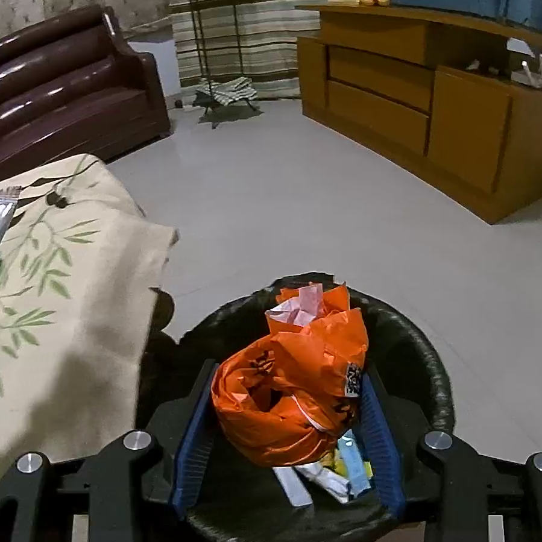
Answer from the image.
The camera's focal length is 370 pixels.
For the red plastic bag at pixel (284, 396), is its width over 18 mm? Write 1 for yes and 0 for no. 1
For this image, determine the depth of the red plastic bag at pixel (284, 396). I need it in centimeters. 9.8
